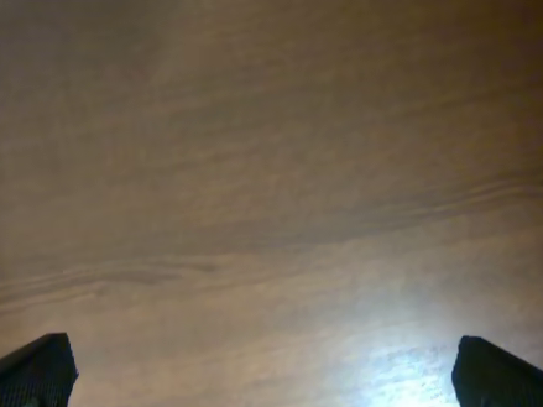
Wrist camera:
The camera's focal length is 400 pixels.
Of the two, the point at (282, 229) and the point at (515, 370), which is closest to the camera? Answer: the point at (515, 370)
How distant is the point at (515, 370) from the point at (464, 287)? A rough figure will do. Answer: approximately 29 cm
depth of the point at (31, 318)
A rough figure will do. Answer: approximately 33 cm
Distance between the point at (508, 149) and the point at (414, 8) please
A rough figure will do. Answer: approximately 14 cm
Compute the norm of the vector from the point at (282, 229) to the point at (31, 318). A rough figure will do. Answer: approximately 23 cm
